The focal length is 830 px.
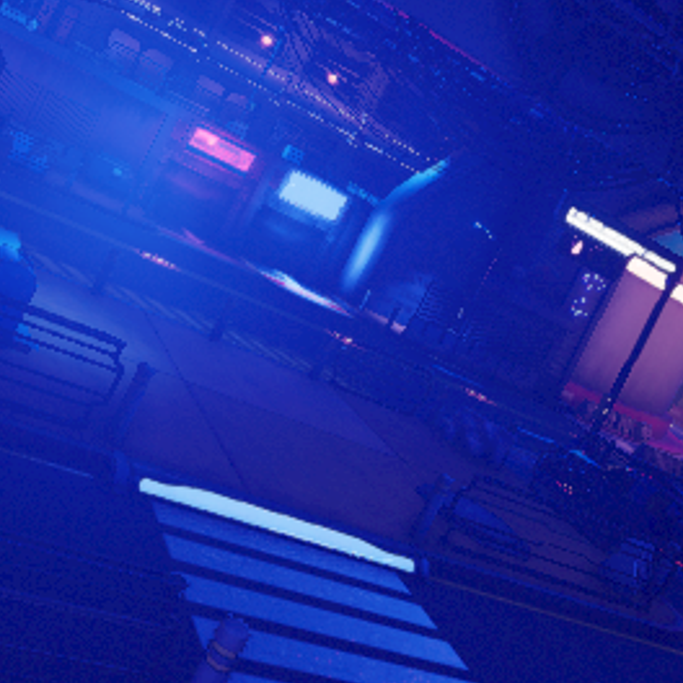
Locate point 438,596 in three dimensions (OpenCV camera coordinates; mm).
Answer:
(1258, 3347, 12227)

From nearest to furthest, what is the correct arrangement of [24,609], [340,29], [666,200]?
[24,609] → [340,29] → [666,200]

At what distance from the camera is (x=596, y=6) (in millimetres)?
15603

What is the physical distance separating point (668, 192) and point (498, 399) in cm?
1290

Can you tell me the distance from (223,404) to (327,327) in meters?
15.9

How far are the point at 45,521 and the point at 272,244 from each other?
3241cm

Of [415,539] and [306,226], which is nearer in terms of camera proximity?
[415,539]

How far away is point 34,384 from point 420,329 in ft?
90.1

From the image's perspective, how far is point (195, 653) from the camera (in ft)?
26.1

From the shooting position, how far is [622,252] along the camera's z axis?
1000 inches

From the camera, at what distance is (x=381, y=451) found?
17.1 m

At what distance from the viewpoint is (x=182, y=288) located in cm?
2351

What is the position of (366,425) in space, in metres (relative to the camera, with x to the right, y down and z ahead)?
(0.45, 1.64, 18.40)

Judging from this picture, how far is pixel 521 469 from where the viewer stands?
23.6 metres

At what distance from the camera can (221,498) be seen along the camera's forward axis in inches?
432

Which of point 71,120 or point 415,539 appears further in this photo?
point 71,120

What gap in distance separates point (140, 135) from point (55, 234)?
48.8 ft

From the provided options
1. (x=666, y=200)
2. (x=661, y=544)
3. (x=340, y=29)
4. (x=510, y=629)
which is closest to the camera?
(x=510, y=629)

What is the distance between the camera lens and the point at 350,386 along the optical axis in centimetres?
2245

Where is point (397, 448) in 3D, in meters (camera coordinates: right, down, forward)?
(1.07, 2.06, 17.89)

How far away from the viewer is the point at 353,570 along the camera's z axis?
11.5 metres

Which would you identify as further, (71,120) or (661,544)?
(71,120)

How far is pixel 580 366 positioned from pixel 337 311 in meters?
15.2
